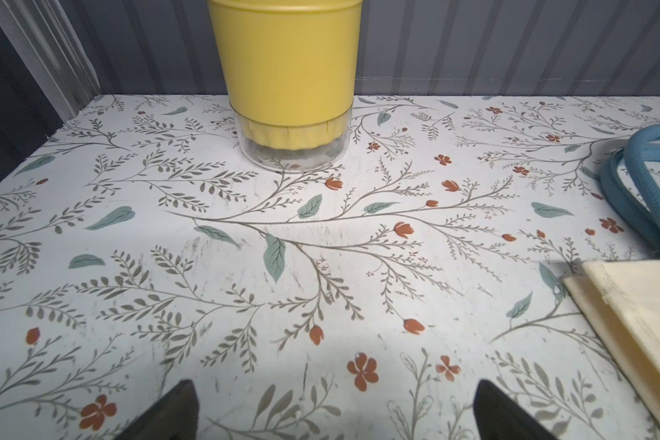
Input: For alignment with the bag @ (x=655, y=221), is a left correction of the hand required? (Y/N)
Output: N
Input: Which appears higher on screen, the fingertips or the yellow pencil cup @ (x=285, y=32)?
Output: the yellow pencil cup @ (x=285, y=32)
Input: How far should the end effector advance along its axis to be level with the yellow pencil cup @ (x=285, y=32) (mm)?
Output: 140 mm
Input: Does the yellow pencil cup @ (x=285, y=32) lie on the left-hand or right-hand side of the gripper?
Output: left
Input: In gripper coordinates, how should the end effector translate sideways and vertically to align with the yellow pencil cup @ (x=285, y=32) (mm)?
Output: left by 29 mm / up by 114 mm
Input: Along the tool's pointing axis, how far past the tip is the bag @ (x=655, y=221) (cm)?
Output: 12.4 cm
